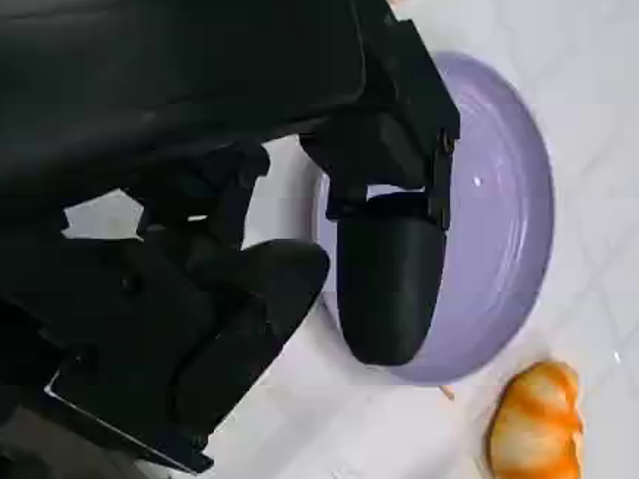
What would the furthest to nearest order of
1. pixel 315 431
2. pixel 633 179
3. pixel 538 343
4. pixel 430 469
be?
pixel 633 179, pixel 538 343, pixel 430 469, pixel 315 431

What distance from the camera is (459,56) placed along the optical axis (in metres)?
0.335

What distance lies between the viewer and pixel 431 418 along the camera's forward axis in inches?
14.81

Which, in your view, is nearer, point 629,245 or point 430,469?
point 430,469

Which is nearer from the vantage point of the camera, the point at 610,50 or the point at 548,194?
the point at 548,194

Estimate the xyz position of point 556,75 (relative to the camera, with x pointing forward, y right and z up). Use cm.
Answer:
(42.1, 17.8, 12.5)

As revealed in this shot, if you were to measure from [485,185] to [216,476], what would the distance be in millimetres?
242

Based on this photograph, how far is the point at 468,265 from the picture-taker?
378 millimetres

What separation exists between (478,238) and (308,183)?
0.440 ft

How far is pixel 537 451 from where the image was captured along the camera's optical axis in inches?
15.15

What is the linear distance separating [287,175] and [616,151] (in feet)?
1.052

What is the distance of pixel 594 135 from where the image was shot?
1.490 ft

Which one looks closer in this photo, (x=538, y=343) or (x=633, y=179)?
(x=538, y=343)

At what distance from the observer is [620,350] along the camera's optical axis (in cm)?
49.9

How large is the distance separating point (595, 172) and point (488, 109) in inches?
5.98

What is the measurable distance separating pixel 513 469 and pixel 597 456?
0.153 m

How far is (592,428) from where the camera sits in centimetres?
48.3

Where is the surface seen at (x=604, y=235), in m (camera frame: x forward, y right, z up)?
(0.471, 0.243, 0.004)

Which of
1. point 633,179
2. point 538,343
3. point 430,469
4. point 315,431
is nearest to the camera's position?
point 315,431

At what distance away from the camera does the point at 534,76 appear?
40.9 cm

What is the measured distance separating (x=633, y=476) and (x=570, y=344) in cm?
19.0

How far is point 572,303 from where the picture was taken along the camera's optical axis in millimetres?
454

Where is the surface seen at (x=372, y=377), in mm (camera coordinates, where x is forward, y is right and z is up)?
(347, 33, -84)
